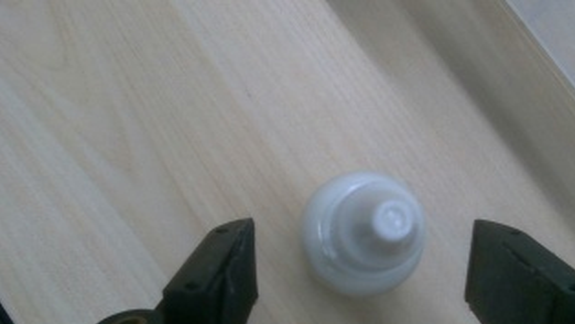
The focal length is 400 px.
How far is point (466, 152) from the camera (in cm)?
14.9
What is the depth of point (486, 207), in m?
0.148
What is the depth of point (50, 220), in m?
0.141
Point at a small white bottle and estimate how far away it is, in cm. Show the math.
Pixel: (343, 209)
Endpoints: (363, 172), (363, 295)
Size in the image = 295 − 172 = 123 px
Physical size ≈ 4.4 cm
Depth = focal length × physical size / size in the image = 400 × 4.4 / 123 = 14.3 cm
